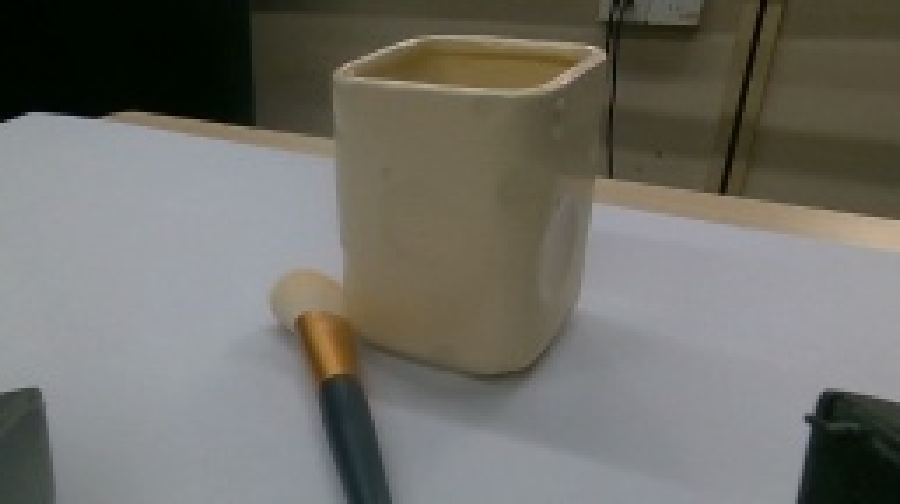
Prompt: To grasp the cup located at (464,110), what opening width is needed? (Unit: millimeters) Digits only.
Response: 94

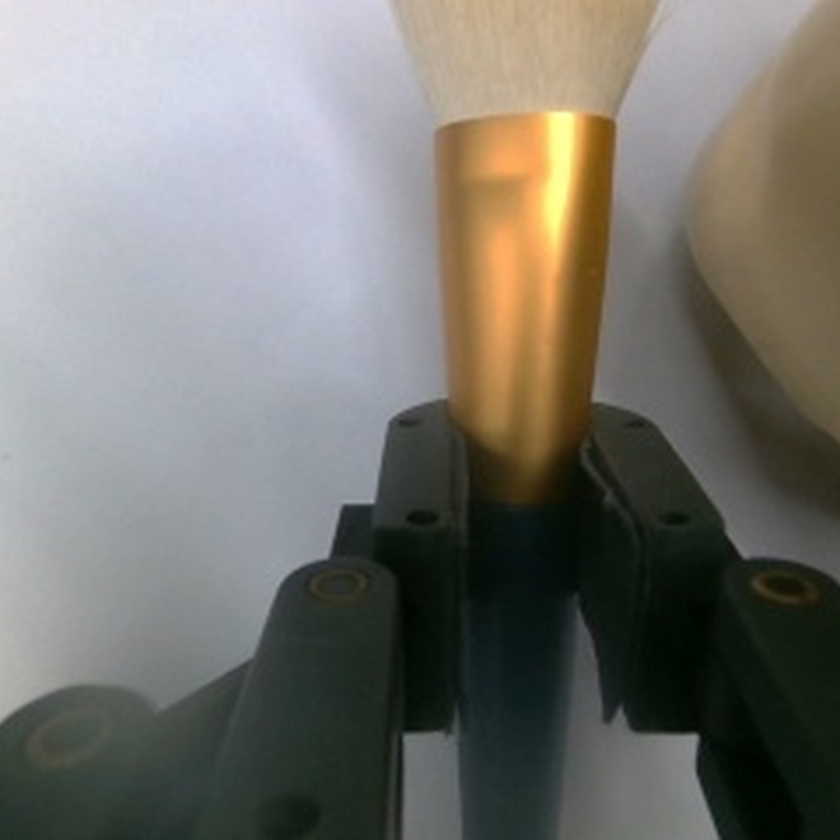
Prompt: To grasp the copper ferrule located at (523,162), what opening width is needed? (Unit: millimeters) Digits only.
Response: 17

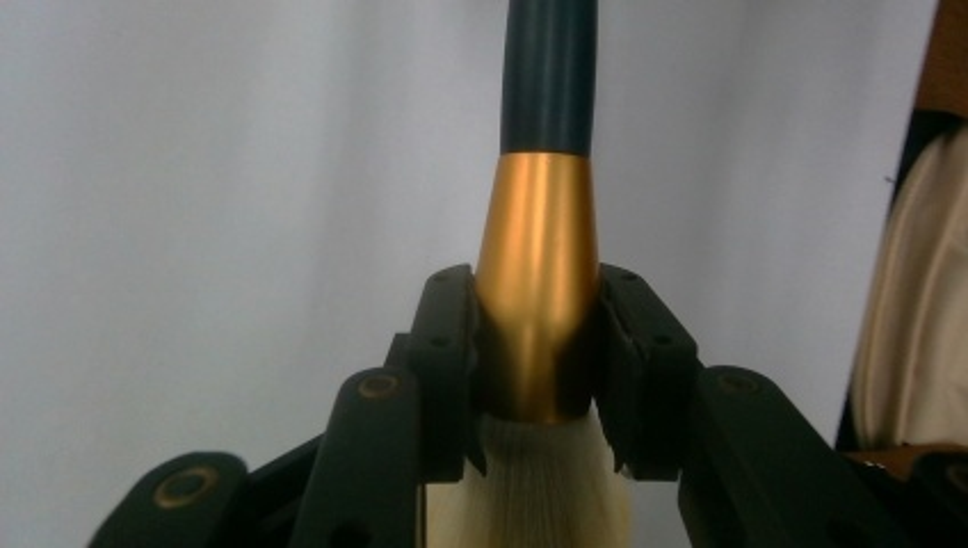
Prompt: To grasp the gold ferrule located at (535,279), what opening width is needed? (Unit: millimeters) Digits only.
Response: 19

